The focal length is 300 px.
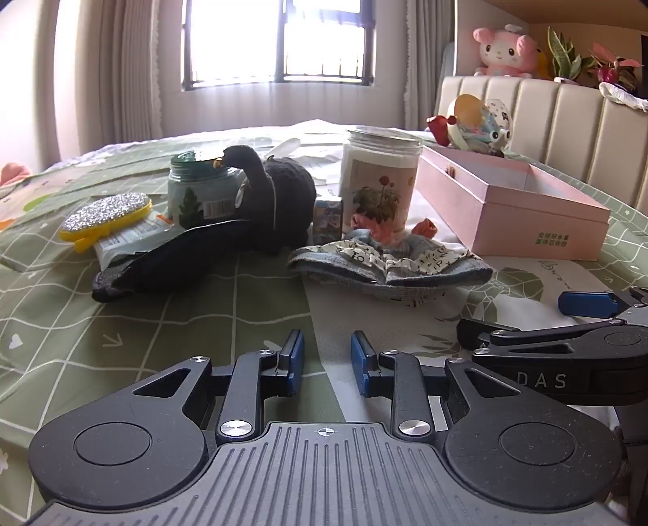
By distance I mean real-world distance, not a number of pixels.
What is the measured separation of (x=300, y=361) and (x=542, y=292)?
214mm

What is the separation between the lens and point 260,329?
17.1 cm

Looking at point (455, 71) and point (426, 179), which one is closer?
point (426, 179)

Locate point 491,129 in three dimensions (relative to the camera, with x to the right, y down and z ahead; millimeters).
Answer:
(513, -428, 773)

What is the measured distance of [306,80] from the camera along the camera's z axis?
1.897 metres

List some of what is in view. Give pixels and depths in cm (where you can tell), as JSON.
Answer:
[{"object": "padded headboard", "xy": [568, 118]}, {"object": "black plush bird", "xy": [269, 183], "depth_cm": 22.3}, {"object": "green-lidded jar", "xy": [201, 189], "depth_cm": 25.2}, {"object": "glittery sponge", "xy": [107, 214], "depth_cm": 23.3}, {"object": "flower label", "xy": [378, 181], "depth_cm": 25.6}]

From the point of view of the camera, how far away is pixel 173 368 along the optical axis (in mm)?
82

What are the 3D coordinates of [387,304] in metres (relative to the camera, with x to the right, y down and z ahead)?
(0.041, 0.025, 0.197)

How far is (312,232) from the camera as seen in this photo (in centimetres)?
24.6

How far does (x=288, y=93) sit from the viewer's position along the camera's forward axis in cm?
190.2

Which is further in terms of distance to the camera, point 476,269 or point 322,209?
point 322,209

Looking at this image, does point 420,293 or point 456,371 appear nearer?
point 456,371

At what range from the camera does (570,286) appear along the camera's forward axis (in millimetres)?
215

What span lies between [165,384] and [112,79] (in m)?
2.369

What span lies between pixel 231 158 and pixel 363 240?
4.38 inches

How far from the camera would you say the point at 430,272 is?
7.46 inches

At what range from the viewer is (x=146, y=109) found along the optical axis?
62.49 inches

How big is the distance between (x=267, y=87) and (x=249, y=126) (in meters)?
0.317
